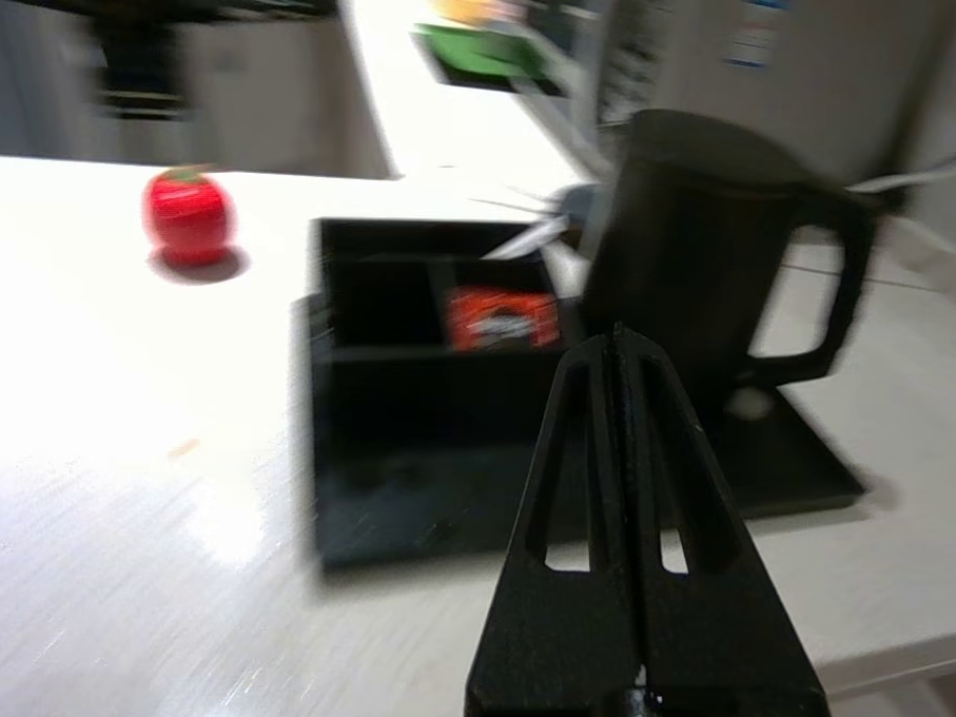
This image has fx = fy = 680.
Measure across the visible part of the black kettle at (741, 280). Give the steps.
Real span ~ 18.1 cm
Edges: (590, 218), (851, 325)
Span in pixels = sqrt((851 - 590)**2 + (325 - 218)**2) = 282 px
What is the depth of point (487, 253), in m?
0.49
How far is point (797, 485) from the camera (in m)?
0.44
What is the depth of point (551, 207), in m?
0.74
